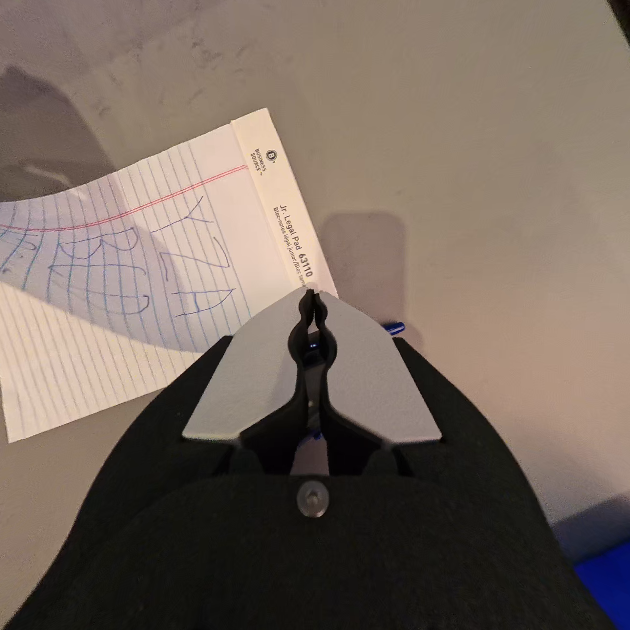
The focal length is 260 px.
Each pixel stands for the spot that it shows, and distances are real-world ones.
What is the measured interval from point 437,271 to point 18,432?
0.873ft

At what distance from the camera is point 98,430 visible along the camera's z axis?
15.8cm

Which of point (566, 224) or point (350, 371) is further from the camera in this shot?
point (566, 224)

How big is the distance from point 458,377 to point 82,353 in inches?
8.60

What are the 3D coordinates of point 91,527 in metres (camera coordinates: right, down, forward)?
(-0.040, 0.038, 0.047)

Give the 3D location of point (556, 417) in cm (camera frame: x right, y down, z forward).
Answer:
(13.2, 5.6, 14.5)

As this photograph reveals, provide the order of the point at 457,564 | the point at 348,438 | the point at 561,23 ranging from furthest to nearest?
the point at 561,23, the point at 348,438, the point at 457,564

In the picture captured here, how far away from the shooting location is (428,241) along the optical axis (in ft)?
0.49

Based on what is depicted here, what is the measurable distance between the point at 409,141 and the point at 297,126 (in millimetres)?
64

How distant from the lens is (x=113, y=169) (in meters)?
0.16

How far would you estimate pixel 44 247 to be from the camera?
0.519 feet

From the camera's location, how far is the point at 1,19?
0.527ft

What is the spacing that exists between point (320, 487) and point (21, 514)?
228 mm

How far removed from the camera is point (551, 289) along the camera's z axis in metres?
0.14

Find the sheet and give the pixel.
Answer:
[136, 255]

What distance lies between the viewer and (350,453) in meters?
0.07

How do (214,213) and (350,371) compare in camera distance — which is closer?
(350,371)

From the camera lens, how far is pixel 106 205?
0.16 metres
